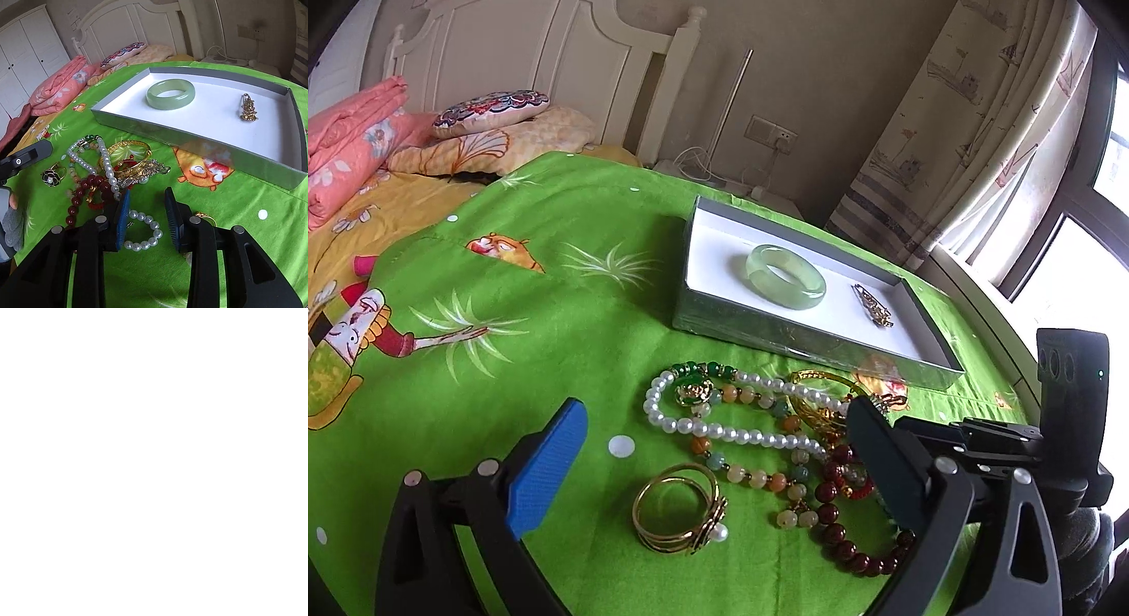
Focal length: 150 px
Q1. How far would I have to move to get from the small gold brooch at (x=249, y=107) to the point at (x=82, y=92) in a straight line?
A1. About 116.1 centimeters

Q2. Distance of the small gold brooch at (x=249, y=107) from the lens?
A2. About 16.2 centimeters

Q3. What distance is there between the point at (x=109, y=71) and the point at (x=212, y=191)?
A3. About 100.7 centimeters

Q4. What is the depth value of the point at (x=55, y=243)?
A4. About 4.9 centimeters

